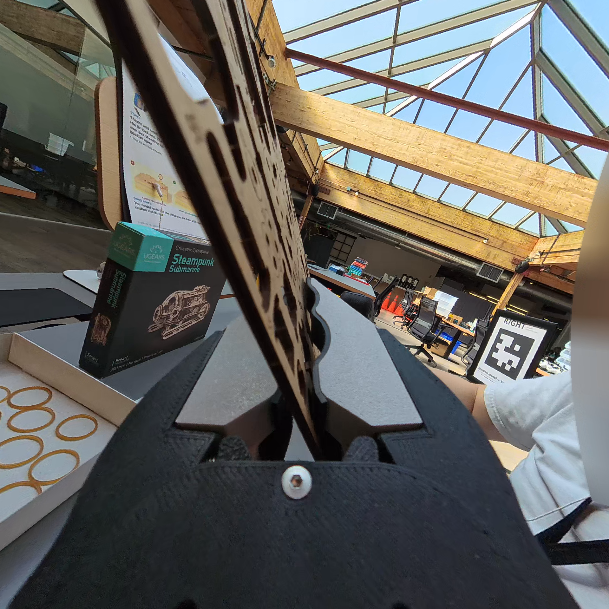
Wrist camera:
z offset the spot at <601, 80> from the spot at <15, 55>: 0.89 metres
z offset the spot at <324, 74> from the spot at <131, 369>: 4.60 metres
z offset the spot at <524, 50> from the spot at <75, 266>: 1.71 metres
depth of the spot at <529, 117>: 4.57 metres
